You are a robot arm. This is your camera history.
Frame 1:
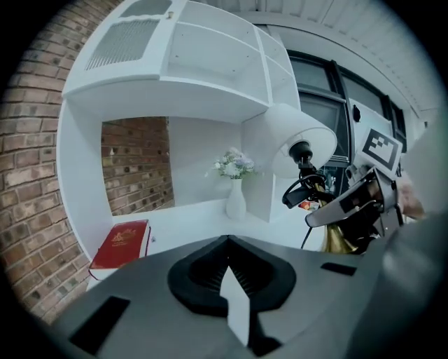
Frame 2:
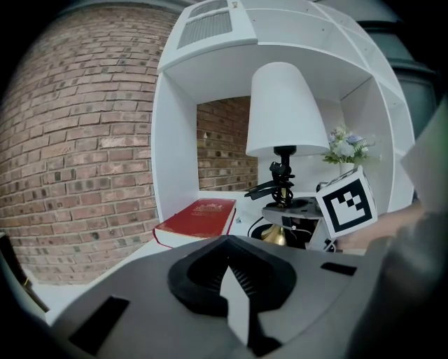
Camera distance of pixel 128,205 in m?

0.376

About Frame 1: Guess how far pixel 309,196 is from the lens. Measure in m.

0.154

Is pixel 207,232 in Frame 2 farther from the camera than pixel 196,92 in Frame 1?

No

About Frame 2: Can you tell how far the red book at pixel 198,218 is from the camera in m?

0.283

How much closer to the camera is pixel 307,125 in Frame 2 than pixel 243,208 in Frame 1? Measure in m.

0.390

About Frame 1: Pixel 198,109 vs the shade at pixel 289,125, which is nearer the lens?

shade at pixel 289,125

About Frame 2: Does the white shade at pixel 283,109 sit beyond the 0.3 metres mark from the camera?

No

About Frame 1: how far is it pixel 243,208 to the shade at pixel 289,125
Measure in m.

0.419

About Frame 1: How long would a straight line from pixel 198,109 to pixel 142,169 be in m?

0.566

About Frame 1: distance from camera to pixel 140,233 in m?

0.297

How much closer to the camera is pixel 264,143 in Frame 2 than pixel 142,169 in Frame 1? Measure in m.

0.475

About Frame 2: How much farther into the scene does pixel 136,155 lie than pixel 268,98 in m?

0.254

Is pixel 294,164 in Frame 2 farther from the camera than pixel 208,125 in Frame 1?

No

